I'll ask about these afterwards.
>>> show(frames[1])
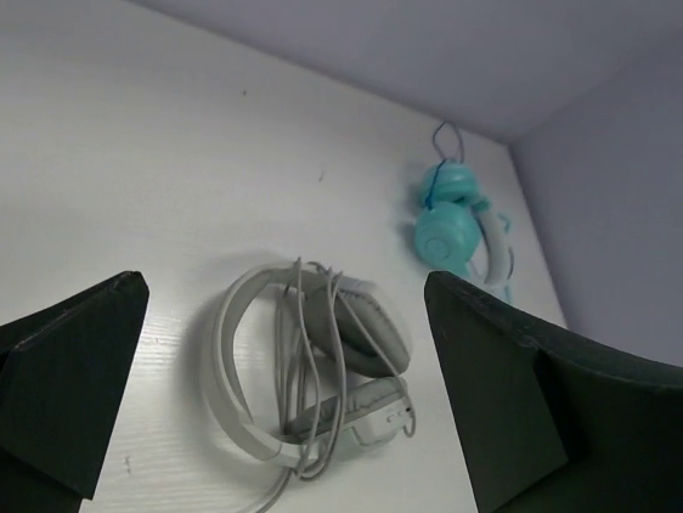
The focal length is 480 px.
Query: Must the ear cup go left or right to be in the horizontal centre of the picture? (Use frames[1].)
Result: Left.
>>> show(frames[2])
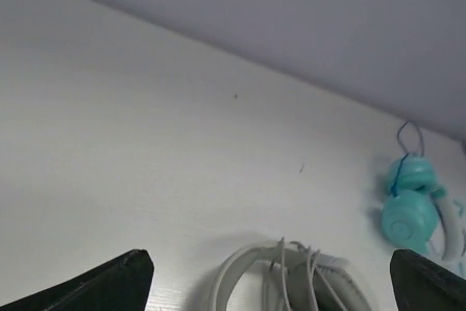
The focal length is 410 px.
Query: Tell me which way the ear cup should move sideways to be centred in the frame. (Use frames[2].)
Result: Left.
